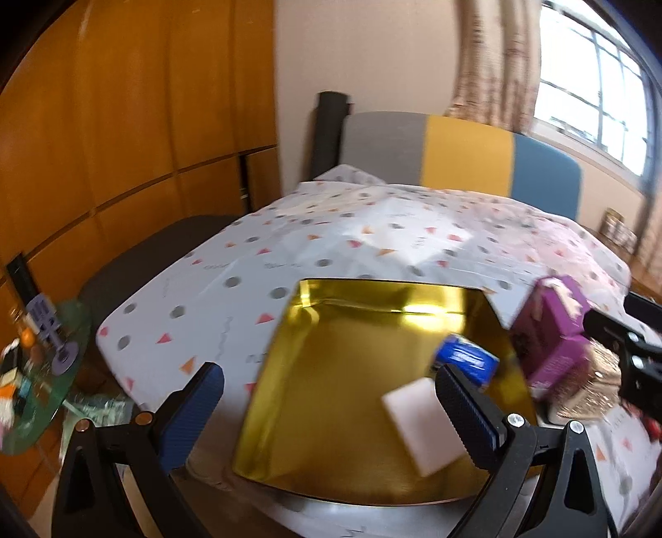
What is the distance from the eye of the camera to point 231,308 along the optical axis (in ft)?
1.297

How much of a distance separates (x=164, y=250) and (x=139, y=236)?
0.914ft

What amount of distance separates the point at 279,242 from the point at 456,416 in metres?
0.524

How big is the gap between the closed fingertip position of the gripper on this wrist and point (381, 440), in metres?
0.155

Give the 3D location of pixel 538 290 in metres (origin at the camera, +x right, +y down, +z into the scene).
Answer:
(0.249, 0.001, 0.226)

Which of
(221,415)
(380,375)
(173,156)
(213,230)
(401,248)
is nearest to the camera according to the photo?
(221,415)

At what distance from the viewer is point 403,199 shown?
673 mm

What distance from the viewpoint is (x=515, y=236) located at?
0.624 metres

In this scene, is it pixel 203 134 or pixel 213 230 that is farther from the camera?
pixel 203 134

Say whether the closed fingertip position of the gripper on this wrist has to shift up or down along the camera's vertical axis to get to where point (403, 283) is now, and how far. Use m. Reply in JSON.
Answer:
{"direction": "up", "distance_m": 0.043}

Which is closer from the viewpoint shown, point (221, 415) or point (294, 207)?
point (221, 415)

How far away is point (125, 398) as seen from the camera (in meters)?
0.285

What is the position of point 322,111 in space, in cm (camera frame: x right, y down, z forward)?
(-3.0, -88.9, 104.5)

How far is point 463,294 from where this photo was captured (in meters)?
0.342

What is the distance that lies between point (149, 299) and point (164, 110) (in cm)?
77.8

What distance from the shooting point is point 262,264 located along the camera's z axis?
49.6 centimetres

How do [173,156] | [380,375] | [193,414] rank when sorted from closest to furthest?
[193,414] → [380,375] → [173,156]

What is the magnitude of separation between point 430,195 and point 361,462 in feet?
2.987

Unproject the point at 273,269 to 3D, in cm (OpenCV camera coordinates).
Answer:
(-10.6, -3.8, 48.1)

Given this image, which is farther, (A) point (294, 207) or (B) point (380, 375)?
(A) point (294, 207)

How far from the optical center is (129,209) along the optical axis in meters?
0.660

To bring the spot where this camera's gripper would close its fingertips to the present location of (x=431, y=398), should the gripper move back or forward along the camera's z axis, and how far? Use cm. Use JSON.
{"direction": "forward", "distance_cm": 9.8}

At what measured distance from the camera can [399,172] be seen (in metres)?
0.962

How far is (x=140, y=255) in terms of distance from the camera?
1.928 feet

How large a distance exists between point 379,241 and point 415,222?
0.139 metres

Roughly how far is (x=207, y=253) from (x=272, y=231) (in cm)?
17.5

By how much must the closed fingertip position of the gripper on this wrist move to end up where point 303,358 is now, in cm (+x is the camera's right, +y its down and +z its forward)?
(-3.1, 5.2, 18.1)
